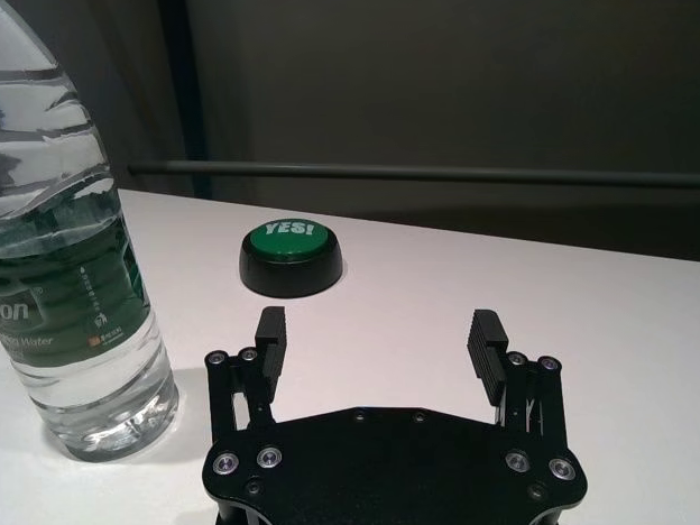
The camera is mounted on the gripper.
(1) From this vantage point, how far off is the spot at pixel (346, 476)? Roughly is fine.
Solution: ~4 inches.
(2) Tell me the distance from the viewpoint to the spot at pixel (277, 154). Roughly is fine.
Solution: ~37 inches.
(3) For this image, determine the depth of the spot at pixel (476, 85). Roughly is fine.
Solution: ~32 inches.
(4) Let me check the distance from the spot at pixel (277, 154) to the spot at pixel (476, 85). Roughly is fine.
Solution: ~17 inches.
